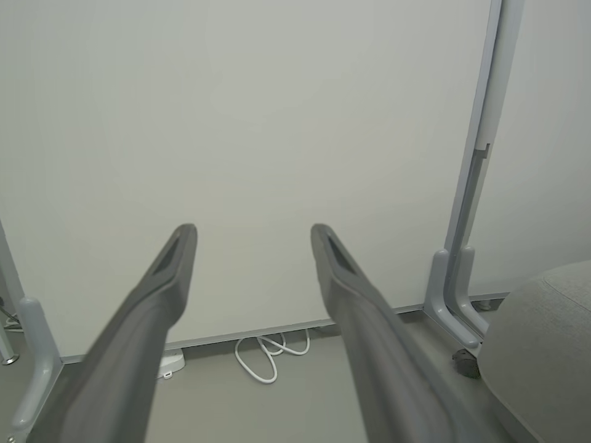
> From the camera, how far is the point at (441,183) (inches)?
28.3 inches
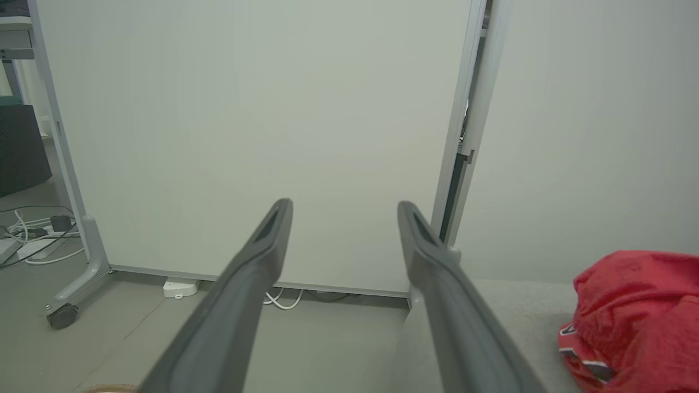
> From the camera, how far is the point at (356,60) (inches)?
21.8 inches
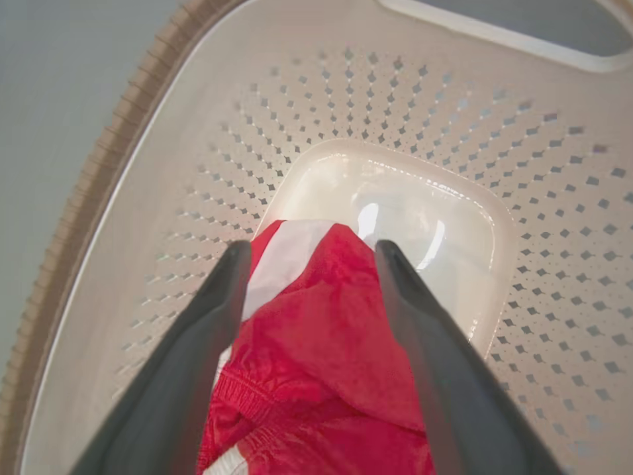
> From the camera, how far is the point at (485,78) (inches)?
5.6 inches
